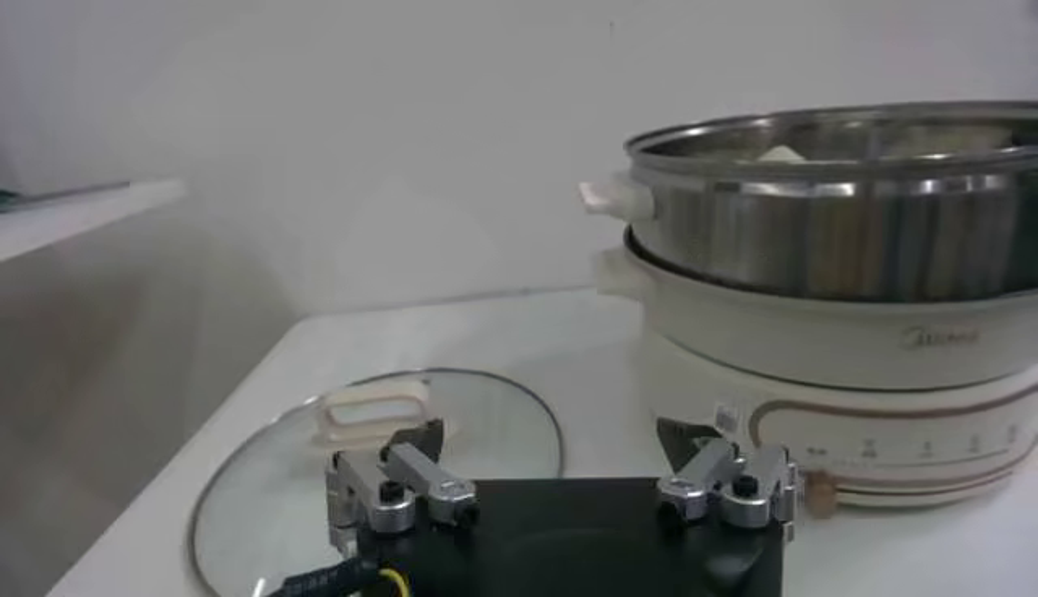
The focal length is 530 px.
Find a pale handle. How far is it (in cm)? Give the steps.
Position in the image: (618, 198)
Edge pixels: (581, 197), (652, 197)
Size in the image = 652 - 581 = 71 px
True size ≈ 5.0 cm
Distance from the camera = focal length · true size / size in the image = 530 · 5.0 / 71 = 37.3 cm
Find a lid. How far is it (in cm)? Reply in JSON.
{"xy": [257, 534], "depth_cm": 37.0}
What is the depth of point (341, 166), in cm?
66.3
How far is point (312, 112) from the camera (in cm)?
63.8
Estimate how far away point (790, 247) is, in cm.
28.2
